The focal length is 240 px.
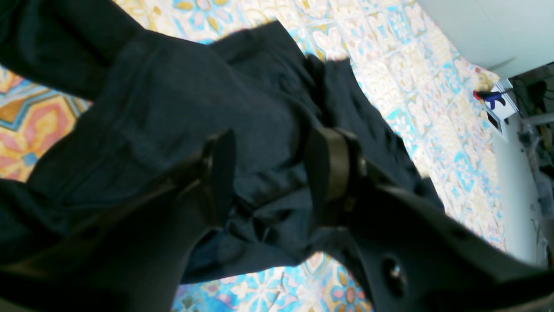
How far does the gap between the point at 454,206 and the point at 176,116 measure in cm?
52.8

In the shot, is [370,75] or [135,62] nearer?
[135,62]

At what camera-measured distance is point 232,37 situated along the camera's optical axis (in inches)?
9.90

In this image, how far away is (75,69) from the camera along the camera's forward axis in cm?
17.0

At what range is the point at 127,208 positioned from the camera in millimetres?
65

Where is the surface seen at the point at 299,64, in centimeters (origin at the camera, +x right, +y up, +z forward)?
(2.1, 11.2, 28.0)

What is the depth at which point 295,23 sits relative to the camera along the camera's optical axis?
0.317 m

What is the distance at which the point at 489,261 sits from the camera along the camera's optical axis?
0.157 ft

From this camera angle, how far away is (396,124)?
0.407 metres

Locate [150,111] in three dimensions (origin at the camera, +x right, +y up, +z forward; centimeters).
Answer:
(-9.6, 3.5, 17.2)

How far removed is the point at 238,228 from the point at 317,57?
0.818 feet

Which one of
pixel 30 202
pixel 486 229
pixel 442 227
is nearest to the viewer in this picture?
pixel 442 227

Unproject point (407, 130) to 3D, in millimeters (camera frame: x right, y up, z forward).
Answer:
(228, 50, 424)

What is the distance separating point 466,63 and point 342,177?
91.5 centimetres

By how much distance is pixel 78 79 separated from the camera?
0.170 m

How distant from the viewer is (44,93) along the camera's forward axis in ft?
0.518

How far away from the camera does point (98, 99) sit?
171 millimetres

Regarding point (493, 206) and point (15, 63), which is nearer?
point (15, 63)

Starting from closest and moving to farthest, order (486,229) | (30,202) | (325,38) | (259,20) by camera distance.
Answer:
(30,202) → (259,20) → (325,38) → (486,229)

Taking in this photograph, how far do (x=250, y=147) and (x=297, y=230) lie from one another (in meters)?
0.088

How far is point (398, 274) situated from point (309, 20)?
1.163 ft

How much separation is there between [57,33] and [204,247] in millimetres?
194
